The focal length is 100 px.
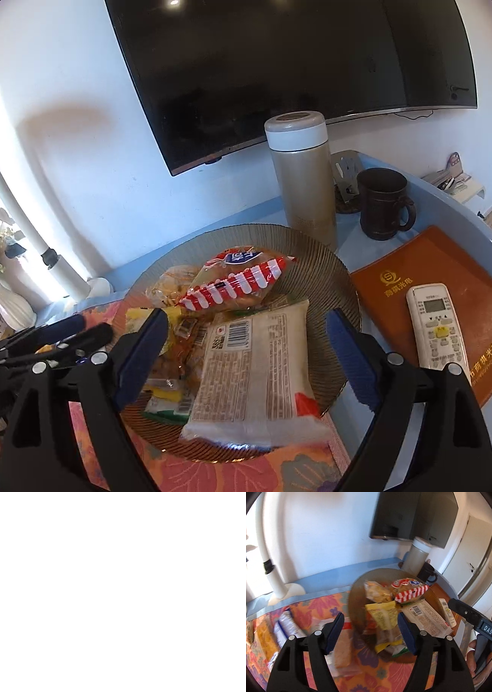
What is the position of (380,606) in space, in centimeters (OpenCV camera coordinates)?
(2.1, 2.7, 17.9)

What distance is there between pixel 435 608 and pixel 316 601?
34.6 centimetres

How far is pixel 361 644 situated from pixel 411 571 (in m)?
0.288

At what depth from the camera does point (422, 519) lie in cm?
28.3

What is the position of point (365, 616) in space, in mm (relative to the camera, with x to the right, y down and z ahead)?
(-8, 53, 204)

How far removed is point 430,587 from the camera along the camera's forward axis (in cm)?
39.1

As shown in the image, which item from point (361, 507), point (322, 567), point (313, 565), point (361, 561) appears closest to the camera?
point (361, 507)

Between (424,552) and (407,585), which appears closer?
(407,585)

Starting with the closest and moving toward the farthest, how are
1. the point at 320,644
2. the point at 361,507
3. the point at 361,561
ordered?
the point at 320,644
the point at 361,507
the point at 361,561

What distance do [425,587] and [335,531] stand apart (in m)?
0.322

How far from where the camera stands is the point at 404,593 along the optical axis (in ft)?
0.679

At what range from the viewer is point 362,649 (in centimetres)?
19.3

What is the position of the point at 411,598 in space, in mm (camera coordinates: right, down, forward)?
(103, 15, 218)

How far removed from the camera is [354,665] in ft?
0.526

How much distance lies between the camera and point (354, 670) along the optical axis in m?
0.156

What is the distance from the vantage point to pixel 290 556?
22.0 centimetres

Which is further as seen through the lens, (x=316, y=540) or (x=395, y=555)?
(x=395, y=555)

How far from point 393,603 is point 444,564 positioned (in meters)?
2.434

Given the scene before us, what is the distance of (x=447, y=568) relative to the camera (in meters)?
1.717

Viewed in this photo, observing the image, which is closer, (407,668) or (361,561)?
(407,668)

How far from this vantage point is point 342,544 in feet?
1.036

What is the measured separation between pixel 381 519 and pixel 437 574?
37.7cm

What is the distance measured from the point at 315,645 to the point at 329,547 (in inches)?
12.72
